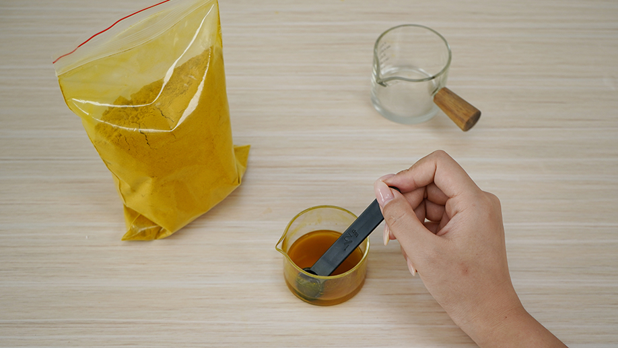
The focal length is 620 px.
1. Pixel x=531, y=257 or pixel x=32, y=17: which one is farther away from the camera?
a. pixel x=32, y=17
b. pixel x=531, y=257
a. pixel x=32, y=17
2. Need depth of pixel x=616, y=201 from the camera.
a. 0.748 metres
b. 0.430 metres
b. 0.430 metres
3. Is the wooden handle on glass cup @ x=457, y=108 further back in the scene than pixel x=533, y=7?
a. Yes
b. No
b. No
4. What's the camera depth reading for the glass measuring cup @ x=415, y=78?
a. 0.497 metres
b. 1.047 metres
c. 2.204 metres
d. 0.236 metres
a. 0.497 metres
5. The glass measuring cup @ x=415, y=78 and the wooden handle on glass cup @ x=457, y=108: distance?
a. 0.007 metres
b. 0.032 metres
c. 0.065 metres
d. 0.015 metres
c. 0.065 metres
